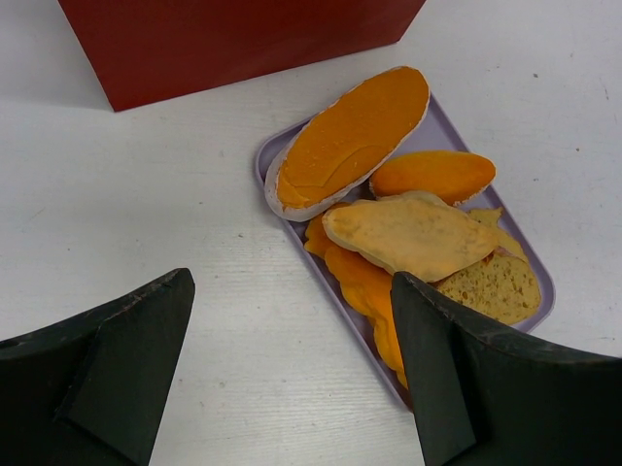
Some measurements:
1. Set the gripper width for the slice at pixel (335, 152): how wide is it?
0.071m.
2. Need depth of the lavender tray from the camera.
0.423m.
3. In this picture, how far from the camera is the slice at pixel (335, 152)?
0.339m.
4. In the actual world, the lavender tray at pixel (434, 133) is how far from the slice at pixel (335, 152)?
0.150m.
